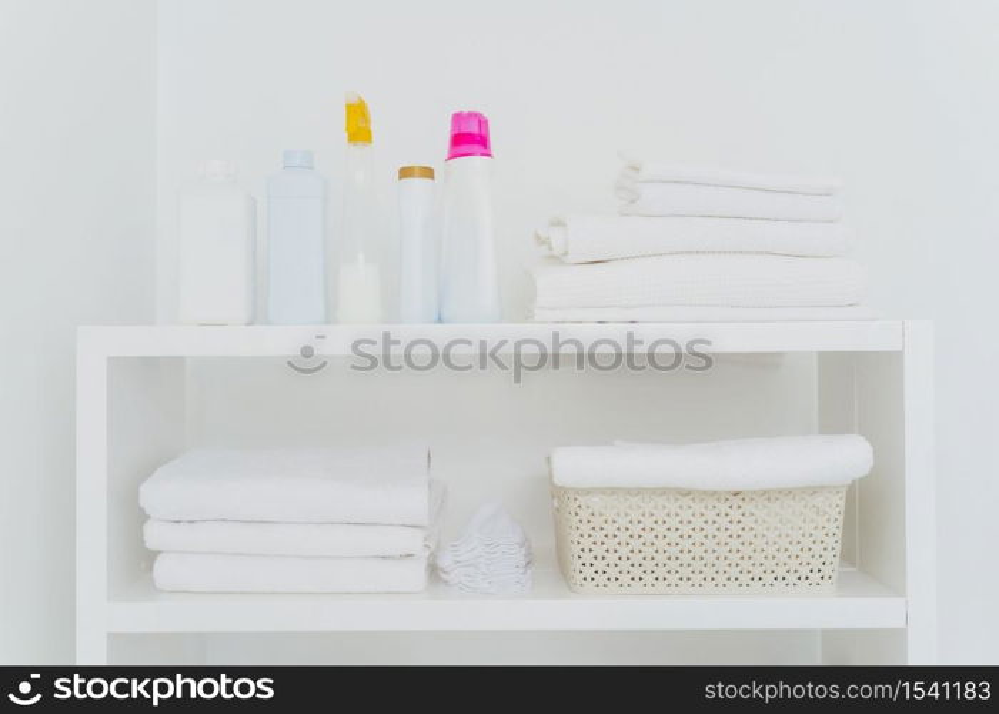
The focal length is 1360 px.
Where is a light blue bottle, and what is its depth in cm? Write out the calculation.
Pixel: (296, 242)
Opposite edges: (296, 150), (296, 323)
Apparent size = 323 - 150 = 173 px
True size ~ 20.7 cm
Distance from the camera = focal length * true size / apparent size = 1360 * 20.7 / 173 = 162.7 cm
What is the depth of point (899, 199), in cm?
191.6
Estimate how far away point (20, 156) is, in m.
1.568
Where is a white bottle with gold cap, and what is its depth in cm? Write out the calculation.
Pixel: (417, 246)
Opposite edges: (416, 166), (418, 322)
Apparent size = sqrt((418 - 416)**2 + (322 - 166)**2) = 156 px
True size ~ 18.9 cm
Distance from the camera = focal length * true size / apparent size = 1360 * 18.9 / 156 = 164.8 cm
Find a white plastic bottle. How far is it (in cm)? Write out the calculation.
Pixel: (360, 227)
Opposite edges: (360, 96), (360, 322)
Apparent size = 322 - 96 = 226 px
True size ~ 27.4 cm
Distance from the camera = focal length * true size / apparent size = 1360 * 27.4 / 226 = 164.9 cm
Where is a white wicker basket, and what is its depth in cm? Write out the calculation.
Pixel: (698, 540)
Opposite edges: (555, 540), (838, 540)
Apparent size = 838 - 555 = 283 px
True size ~ 33.3 cm
Distance from the camera = focal length * true size / apparent size = 1360 * 33.3 / 283 = 160.0 cm
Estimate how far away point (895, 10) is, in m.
1.923
